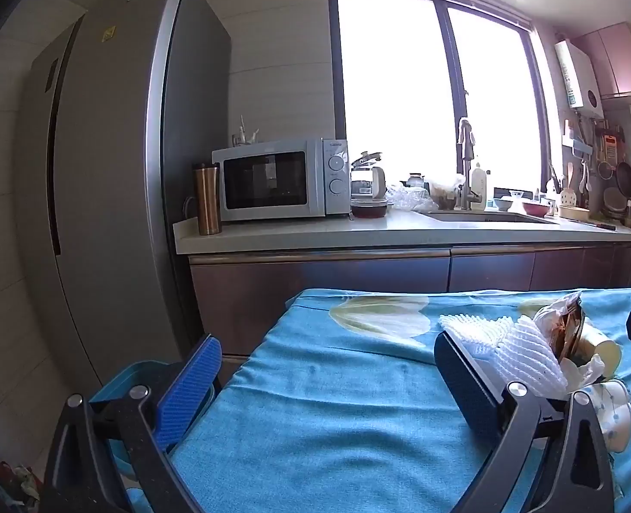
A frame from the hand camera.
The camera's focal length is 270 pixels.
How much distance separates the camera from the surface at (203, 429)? 0.192 metres.
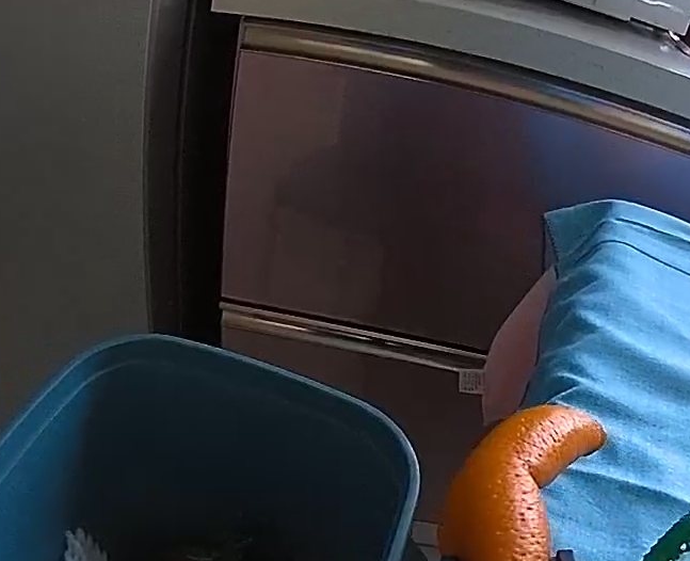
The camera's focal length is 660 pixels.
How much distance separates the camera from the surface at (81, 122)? 0.565 metres.
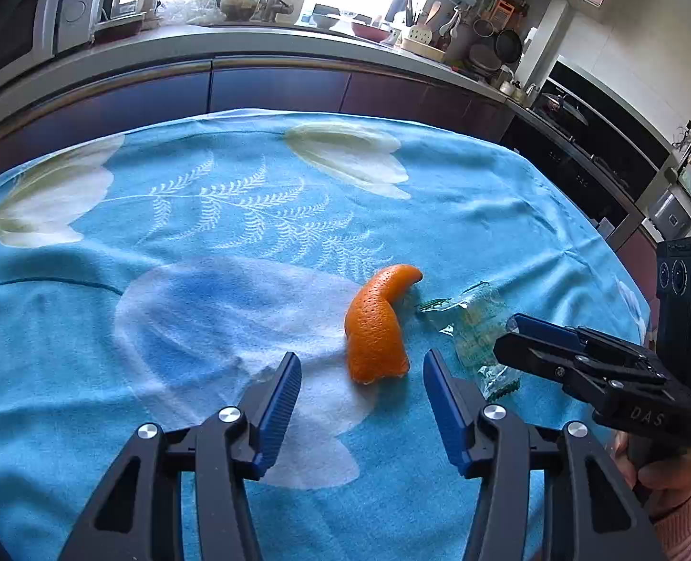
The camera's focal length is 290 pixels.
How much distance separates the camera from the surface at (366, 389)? 0.139 metres.
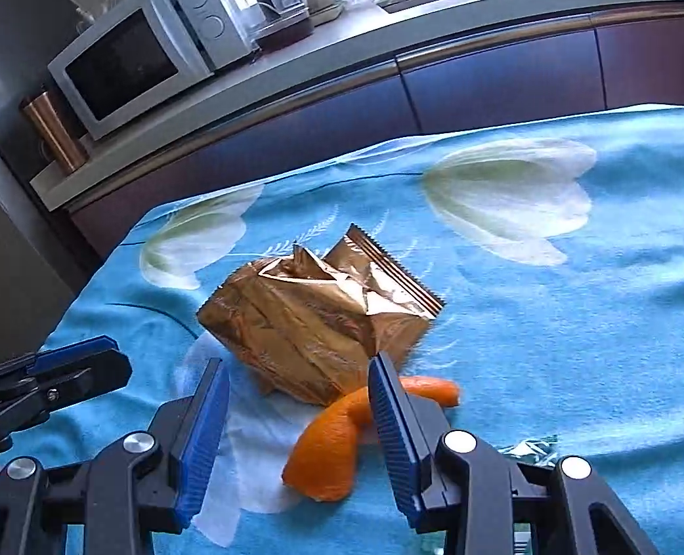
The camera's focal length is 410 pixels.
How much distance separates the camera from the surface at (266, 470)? 0.181 metres.
